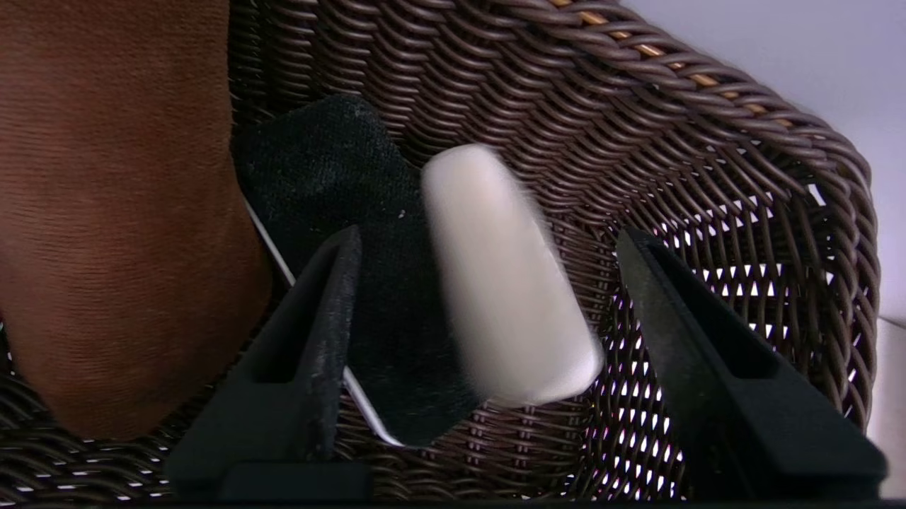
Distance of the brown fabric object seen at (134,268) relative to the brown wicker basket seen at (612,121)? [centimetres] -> Approx. 15.3 cm.
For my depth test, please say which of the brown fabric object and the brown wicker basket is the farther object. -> The brown wicker basket.
